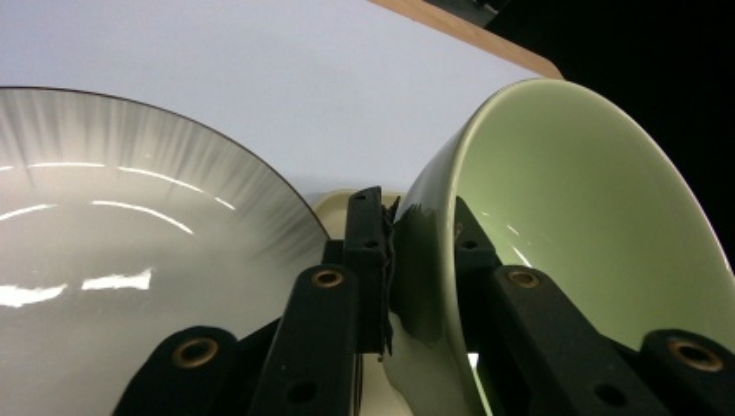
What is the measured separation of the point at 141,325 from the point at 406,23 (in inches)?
14.35

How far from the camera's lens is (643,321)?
160 mm

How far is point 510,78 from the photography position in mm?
469

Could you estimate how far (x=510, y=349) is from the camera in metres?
0.06

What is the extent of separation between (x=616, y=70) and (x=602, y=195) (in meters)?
1.25

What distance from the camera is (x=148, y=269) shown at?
14.8 cm

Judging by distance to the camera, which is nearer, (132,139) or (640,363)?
(640,363)

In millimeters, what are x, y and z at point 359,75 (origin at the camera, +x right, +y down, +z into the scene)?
(-6, -105, 298)

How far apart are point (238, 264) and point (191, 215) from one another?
0.03 metres

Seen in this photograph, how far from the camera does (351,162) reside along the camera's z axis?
246 mm

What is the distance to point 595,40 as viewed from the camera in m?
1.22

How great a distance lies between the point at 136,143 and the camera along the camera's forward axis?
0.15 meters

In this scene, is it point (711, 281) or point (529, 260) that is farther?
point (529, 260)

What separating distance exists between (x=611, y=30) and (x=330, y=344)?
4.904 feet

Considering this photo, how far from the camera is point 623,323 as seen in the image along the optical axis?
0.541 ft

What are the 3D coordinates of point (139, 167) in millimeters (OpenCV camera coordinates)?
(-96, -17, 158)

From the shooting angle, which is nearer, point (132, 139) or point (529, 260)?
point (132, 139)
